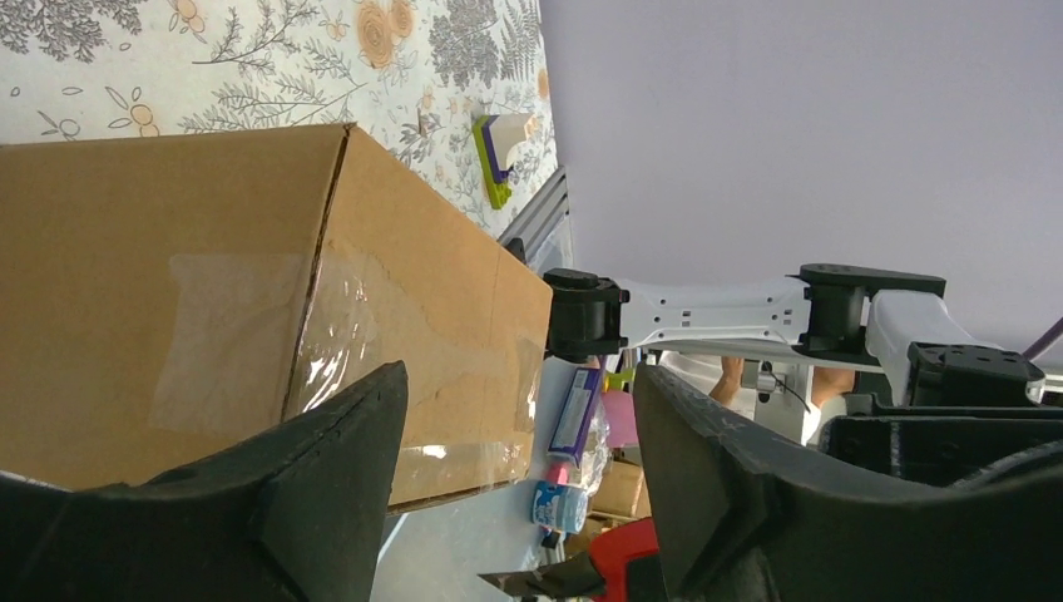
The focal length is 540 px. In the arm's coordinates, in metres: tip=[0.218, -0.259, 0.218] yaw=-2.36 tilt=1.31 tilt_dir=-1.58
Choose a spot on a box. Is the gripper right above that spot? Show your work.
Box: pixel (241, 264)
Spot straight below the gripper: (58, 327)
Gap right in the picture: about -0.023 m (measured parallel to the ground, though from here the point appears right of the landing spot)
Gap up in the picture: about 0.030 m
Picture right, in the arm's axes = (cos(yaw), sin(yaw)) = (cos(-2.36), sin(-2.36)) = (-0.710, -0.704)
Picture up, in the arm's axes = (-sin(yaw), cos(yaw)) = (0.704, -0.710)
Move = gap right * picture right + gap up * picture up = -0.023 * (-0.710, -0.704) + 0.030 * (0.704, -0.710) = (0.037, -0.005) m
Target = tip + move = (0.218, -0.259) + (0.037, -0.005) = (0.255, -0.264) m
Length of the move = sqrt(0.037^2 + (-0.005)^2) = 0.037 m
Lined up (within 0.02 m)? 0.037 >= 0.02, so no
